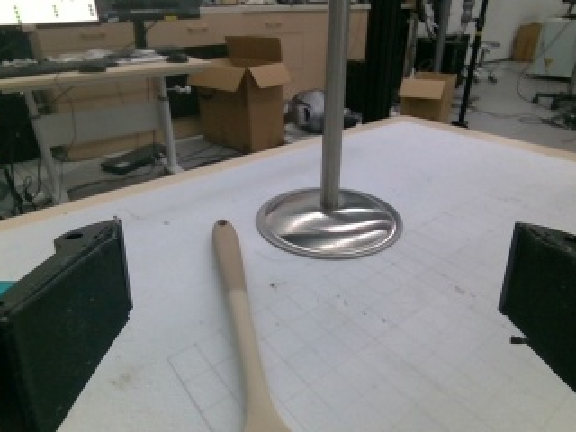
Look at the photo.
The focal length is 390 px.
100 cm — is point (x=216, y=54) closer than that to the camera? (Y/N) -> N.
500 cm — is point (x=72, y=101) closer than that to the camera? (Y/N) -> Y.
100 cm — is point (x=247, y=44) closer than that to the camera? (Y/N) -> N.
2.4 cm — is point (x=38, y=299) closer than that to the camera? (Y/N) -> N.
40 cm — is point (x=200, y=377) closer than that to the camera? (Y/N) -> Y.
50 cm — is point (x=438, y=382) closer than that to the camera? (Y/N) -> Y.
